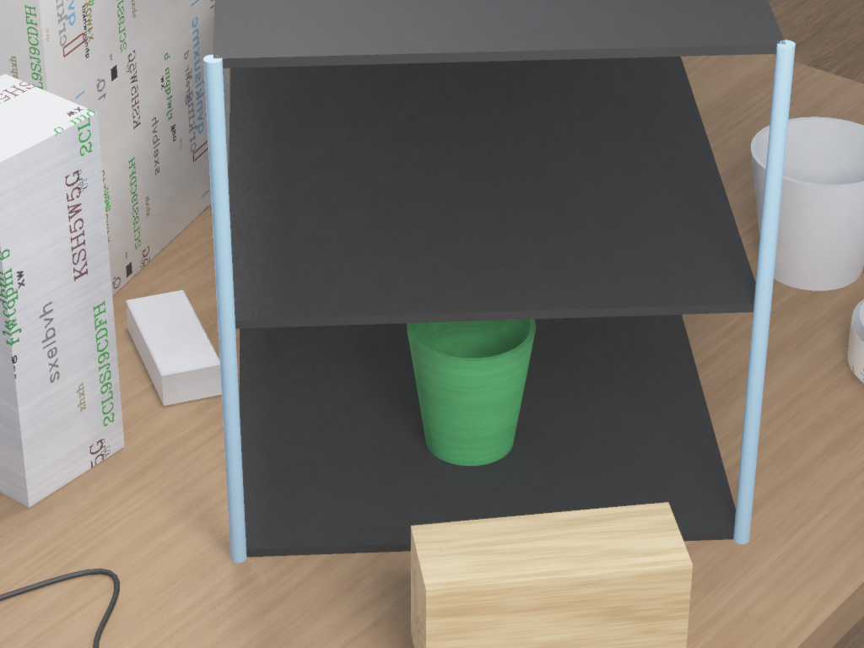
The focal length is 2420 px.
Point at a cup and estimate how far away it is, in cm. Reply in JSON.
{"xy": [471, 389], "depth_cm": 130.6}
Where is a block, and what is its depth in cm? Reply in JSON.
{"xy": [174, 348], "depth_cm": 141.0}
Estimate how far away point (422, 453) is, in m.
1.353
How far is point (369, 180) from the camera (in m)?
1.319
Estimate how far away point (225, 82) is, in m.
1.574
